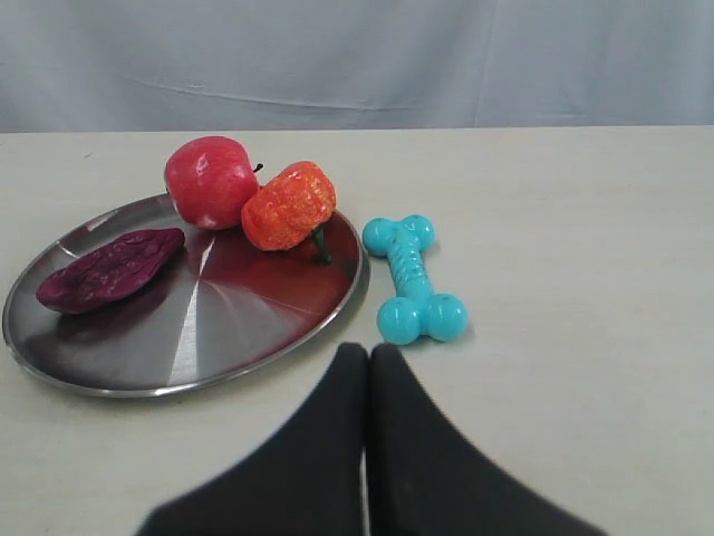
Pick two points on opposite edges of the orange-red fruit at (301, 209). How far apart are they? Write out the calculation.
Actual size ≈ 7.3 cm
Edges: (245, 203), (333, 213)
Size in the image = √((333 − 245)² + (213 − 203)²) = 89 px
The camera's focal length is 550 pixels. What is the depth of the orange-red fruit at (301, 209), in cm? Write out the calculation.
Depth = focal length × actual size / size in the image = 550 × 7.3 / 89 = 45.1 cm
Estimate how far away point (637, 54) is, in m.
0.923
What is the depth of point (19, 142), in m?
0.713
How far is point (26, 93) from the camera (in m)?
1.020
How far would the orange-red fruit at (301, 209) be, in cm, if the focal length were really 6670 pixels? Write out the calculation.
Depth = focal length × actual size / size in the image = 6670 × 7.3 / 89 = 547.1 cm
